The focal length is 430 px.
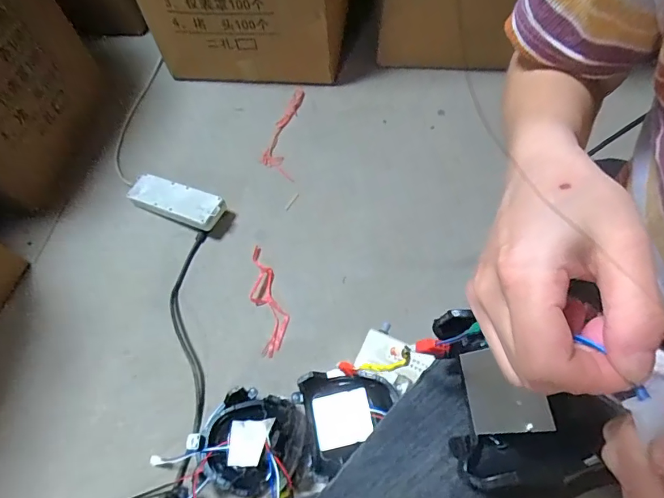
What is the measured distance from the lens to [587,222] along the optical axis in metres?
0.157

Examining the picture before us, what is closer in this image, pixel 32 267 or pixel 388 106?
pixel 32 267

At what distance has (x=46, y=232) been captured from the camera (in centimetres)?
98.9

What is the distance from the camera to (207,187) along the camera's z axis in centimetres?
96.9

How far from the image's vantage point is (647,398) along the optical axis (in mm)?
149

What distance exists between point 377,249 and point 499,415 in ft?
1.992

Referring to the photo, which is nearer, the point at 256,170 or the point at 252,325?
the point at 252,325

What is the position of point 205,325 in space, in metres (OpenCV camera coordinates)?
(-0.242, 0.146, 0.830)

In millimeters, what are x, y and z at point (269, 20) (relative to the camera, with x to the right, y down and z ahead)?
(-149, -546, 1038)

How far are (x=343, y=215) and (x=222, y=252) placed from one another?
27.8 centimetres

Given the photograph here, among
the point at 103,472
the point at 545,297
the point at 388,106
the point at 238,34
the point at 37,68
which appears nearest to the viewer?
the point at 545,297

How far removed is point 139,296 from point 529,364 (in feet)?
2.898

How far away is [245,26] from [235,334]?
71.3cm

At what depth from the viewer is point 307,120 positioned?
3.714 ft

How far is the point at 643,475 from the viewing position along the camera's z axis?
0.148 meters

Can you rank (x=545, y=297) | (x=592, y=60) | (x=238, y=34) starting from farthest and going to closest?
(x=238, y=34), (x=592, y=60), (x=545, y=297)

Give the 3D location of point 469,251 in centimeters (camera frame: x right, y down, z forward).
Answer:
(27.9, 0.5, 88.1)

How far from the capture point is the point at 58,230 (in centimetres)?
100.5

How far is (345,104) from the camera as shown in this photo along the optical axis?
1159 mm

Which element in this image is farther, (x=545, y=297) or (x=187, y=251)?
(x=187, y=251)

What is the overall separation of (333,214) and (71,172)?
643mm

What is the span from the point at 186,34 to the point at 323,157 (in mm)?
443

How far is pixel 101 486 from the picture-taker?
0.737m
